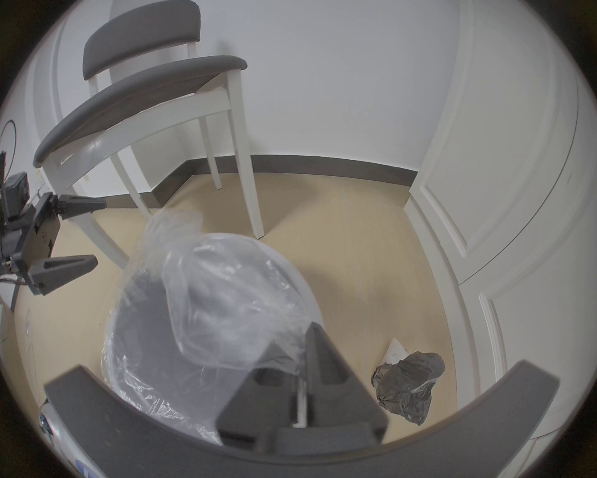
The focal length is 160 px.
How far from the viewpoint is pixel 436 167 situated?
0.381 m

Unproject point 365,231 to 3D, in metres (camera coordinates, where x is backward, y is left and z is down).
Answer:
(-0.521, -0.226, -0.029)

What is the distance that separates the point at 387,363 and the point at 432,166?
56.2 cm

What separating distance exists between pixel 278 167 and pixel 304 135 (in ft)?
0.630

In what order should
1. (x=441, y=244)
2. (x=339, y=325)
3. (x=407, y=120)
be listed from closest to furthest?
(x=339, y=325), (x=441, y=244), (x=407, y=120)

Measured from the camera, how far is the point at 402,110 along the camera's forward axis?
0.464 m

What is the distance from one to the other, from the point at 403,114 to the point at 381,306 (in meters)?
0.717

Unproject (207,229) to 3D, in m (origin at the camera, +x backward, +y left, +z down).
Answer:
(-0.512, 0.314, -0.037)

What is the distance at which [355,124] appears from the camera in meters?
0.551

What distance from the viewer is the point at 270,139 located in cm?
63.4

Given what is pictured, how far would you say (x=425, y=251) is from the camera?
45.7cm

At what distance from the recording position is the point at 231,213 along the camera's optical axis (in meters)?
0.564

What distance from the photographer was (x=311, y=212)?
0.573 meters

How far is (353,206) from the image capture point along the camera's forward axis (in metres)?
0.605

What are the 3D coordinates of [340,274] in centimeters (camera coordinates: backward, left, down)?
(-41.8, -11.1, 9.1)

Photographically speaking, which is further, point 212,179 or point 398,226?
point 212,179

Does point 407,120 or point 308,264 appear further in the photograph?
point 407,120

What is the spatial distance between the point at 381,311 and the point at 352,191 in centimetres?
50.6

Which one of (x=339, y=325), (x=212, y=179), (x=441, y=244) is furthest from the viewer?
(x=212, y=179)

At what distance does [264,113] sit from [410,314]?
0.849 metres

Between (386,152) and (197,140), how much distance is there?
2.937 feet

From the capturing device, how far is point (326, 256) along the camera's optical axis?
45.4cm

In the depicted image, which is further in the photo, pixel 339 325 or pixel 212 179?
pixel 212 179
